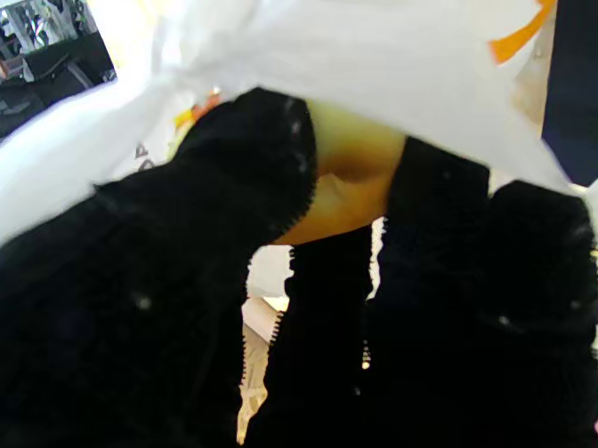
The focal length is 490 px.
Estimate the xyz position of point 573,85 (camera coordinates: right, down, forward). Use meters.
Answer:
(0.092, -0.046, 0.174)

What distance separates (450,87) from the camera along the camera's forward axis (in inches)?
4.19

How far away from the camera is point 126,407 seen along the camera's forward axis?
0.059 m

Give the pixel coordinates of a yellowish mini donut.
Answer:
[342,180]

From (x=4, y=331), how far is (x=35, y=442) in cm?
1.4

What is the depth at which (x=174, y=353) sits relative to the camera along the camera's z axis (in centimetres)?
6.4

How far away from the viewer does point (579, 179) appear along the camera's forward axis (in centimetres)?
18.6

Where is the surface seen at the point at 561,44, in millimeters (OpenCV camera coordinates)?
(87, -59, 172)

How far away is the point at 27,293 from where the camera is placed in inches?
2.27

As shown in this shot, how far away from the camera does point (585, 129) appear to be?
177 millimetres

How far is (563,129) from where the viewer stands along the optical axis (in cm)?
18.3

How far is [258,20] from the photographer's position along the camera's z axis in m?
0.101
